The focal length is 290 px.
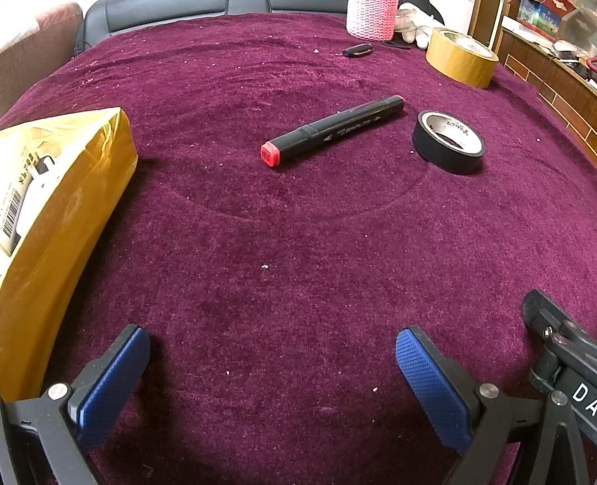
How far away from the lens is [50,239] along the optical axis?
89mm

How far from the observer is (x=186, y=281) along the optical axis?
122 mm

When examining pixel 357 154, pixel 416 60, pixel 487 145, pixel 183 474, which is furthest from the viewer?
pixel 416 60

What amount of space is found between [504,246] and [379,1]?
394 millimetres

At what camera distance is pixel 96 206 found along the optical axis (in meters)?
0.120

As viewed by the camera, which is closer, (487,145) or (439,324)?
(439,324)

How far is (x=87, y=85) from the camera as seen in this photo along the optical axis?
0.862 ft

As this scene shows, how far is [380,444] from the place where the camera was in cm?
8.7

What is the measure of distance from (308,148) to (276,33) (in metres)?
0.326

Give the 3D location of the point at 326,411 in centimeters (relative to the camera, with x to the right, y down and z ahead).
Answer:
(1.2, 6.3, 9.5)

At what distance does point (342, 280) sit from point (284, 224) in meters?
0.041

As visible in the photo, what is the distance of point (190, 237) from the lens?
13.7 cm

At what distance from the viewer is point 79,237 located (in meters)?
0.108

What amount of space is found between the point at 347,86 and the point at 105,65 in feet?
1.154

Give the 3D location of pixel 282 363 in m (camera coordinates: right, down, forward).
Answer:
(-0.006, 0.047, 0.105)

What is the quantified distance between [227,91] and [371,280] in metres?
0.206

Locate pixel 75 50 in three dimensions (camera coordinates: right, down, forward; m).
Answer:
(-1.193, -1.065, 0.961)

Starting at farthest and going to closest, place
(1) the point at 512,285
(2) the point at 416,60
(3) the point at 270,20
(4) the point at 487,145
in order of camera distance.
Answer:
(3) the point at 270,20 → (2) the point at 416,60 → (4) the point at 487,145 → (1) the point at 512,285

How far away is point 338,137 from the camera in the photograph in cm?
19.2

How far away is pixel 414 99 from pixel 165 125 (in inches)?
9.06

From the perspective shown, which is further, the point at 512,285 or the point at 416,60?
the point at 416,60

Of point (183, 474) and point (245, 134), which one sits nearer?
point (183, 474)

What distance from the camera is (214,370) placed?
10.1 centimetres
